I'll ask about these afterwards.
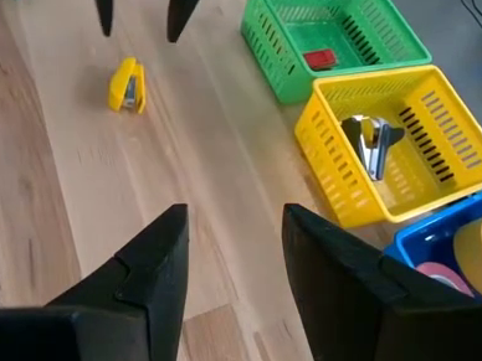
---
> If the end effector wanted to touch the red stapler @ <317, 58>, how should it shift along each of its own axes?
Shift 91 millimeters right, 7 millimeters up and 269 millimeters forward.
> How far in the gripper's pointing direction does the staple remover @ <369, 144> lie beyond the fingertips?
I'd say 217 millimeters.
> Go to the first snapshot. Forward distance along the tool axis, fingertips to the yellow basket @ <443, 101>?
It's 250 millimeters.
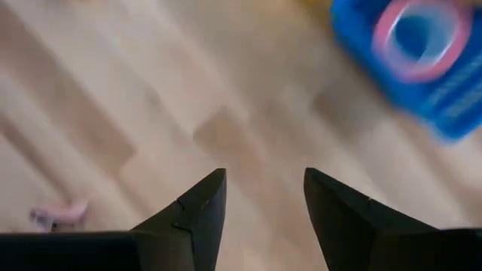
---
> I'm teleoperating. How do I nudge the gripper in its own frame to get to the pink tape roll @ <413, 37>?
Should be 104 millimeters right, 61 millimeters up and 83 millimeters forward.
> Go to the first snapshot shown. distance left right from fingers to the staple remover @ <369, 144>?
Around 127 millimeters right.
